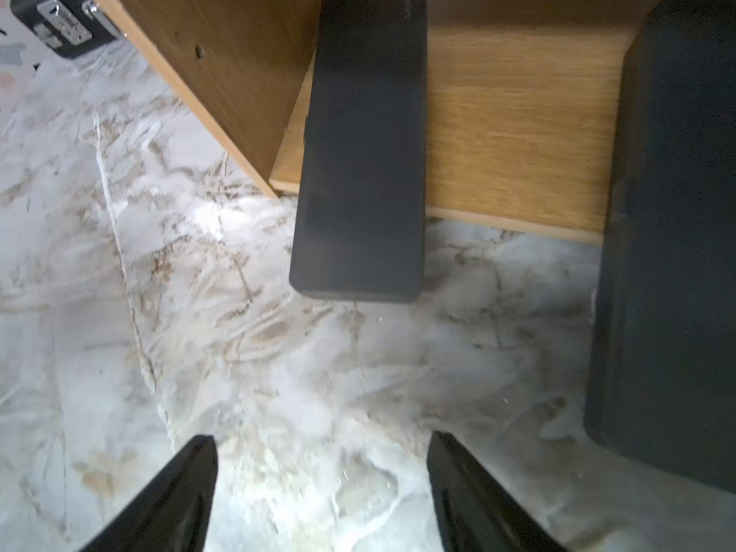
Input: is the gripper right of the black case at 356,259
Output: no
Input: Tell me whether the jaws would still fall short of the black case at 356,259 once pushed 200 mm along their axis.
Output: no
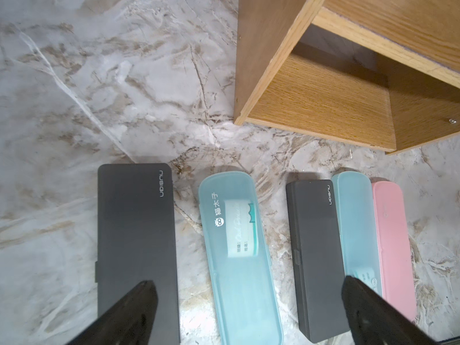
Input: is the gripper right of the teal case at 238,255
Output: yes
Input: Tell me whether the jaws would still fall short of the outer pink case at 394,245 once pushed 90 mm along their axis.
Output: yes
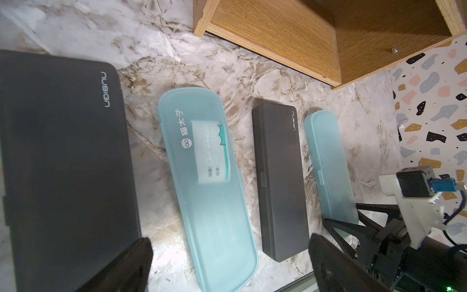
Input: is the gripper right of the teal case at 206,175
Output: yes
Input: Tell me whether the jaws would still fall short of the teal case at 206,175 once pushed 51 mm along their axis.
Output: yes
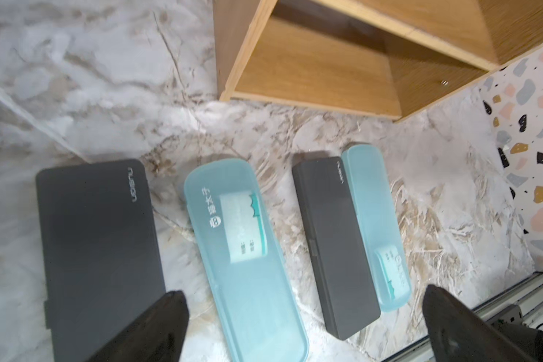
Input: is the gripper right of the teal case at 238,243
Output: yes
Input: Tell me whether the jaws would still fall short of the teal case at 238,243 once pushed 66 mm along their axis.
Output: yes
